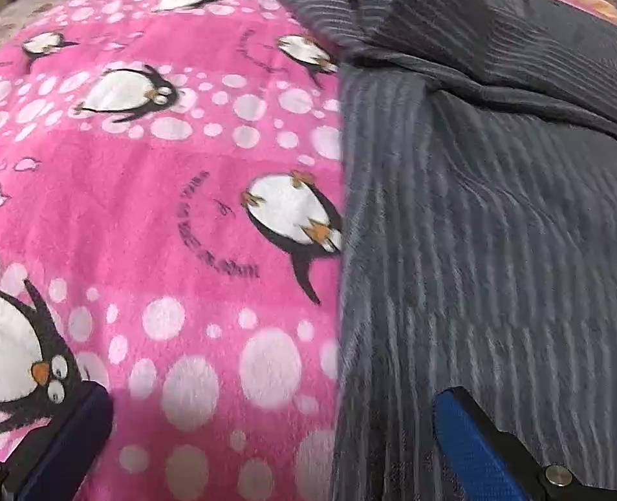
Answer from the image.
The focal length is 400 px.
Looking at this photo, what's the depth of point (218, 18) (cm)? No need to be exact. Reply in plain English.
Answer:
It's 24 cm away.
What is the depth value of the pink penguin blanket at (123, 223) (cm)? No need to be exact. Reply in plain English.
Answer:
I'd say 14 cm.
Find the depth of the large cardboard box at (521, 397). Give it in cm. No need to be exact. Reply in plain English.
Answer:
This photo doesn't show any large cardboard box.
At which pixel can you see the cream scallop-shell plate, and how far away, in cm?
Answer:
I can't spot any cream scallop-shell plate.
